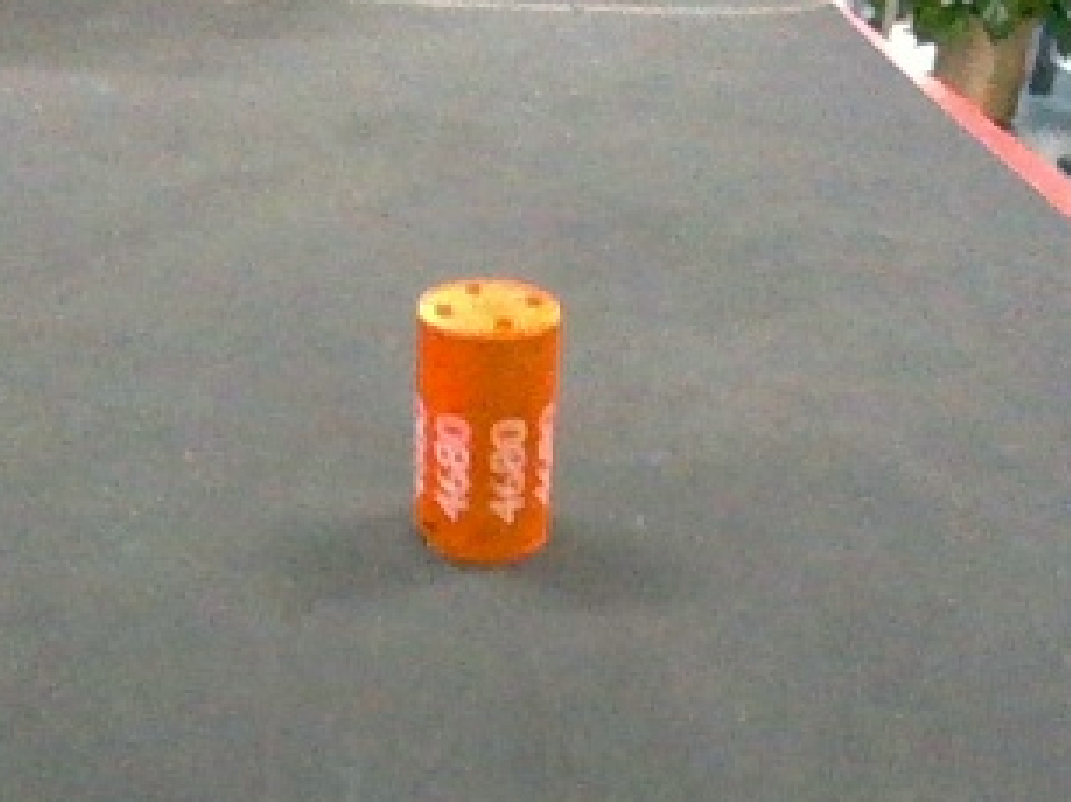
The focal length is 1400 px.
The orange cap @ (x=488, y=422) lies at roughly 43.7 cm from the camera.
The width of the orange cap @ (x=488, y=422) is 4.4 cm.
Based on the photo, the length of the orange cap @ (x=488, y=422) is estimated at 9.3 cm.
